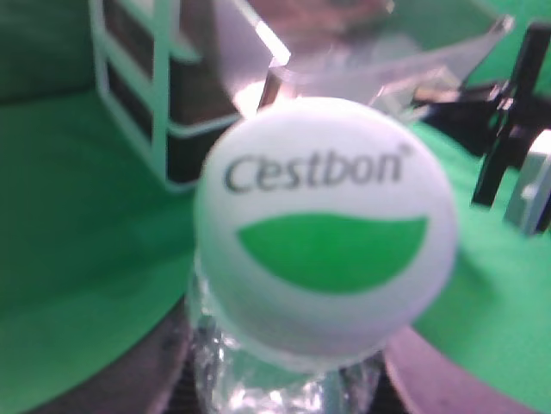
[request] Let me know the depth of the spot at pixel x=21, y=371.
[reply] That's 14.7 in.
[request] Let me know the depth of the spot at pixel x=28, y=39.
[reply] That's 22.3 in.
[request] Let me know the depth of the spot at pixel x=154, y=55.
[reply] That's 17.5 in.
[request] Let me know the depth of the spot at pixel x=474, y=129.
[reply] That's 15.0 in.
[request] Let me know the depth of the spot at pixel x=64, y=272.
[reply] That's 17.6 in.
